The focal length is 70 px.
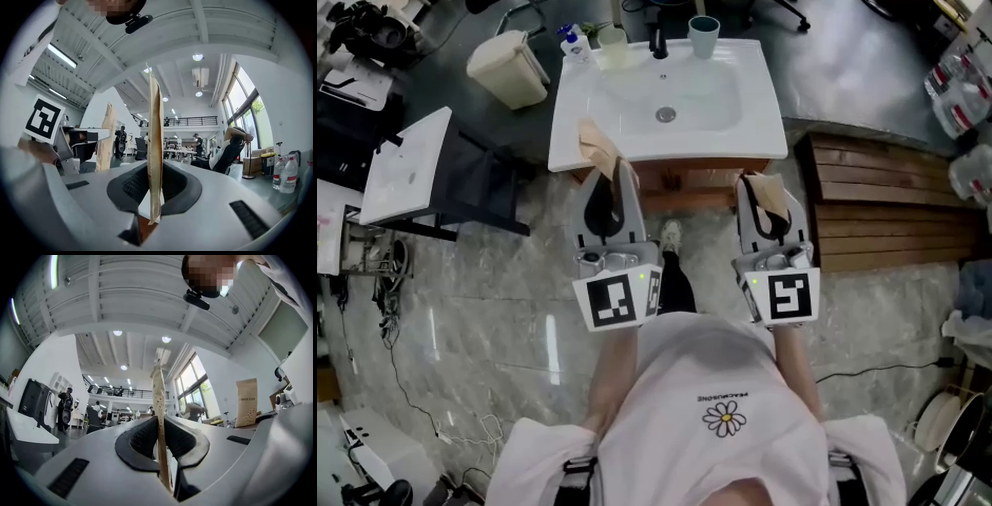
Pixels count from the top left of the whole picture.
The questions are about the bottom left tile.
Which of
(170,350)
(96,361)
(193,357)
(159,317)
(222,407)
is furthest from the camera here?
(96,361)

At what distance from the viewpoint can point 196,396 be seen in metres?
3.884

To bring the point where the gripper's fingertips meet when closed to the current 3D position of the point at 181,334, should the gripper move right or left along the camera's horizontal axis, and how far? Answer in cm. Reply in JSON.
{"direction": "right", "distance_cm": 48.5}

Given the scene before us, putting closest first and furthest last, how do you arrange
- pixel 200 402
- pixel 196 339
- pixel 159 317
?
pixel 159 317 < pixel 196 339 < pixel 200 402

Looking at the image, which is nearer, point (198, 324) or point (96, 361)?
point (198, 324)

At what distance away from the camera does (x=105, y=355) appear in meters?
5.482

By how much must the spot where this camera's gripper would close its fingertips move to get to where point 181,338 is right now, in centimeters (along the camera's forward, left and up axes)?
(134.1, -49.4, 95.6)

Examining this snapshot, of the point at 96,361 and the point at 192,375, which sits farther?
the point at 96,361

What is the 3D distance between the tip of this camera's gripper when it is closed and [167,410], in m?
6.967

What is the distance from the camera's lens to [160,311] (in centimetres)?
117.3

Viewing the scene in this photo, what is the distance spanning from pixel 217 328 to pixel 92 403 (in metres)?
9.482

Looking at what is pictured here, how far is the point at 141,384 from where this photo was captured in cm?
641.0

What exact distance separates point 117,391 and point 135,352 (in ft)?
12.144

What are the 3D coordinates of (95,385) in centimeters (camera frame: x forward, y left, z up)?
(613.2, 636.1, -52.1)

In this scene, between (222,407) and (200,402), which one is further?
(200,402)

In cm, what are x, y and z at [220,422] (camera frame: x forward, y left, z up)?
(180.7, -204.5, -138.0)

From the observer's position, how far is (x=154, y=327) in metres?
1.252

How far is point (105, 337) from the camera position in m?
4.213

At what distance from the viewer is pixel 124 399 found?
544.1 cm

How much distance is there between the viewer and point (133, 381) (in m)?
6.586

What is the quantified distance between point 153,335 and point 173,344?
3.892 metres

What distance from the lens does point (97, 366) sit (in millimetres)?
5825

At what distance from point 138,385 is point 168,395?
9.488 ft

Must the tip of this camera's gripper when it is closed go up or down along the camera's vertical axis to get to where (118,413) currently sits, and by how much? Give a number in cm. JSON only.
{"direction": "down", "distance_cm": 176.6}

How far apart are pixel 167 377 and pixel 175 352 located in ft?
7.532

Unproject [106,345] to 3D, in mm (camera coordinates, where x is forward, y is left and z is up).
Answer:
(4704, 3990, 2703)

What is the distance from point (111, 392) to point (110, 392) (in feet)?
0.269
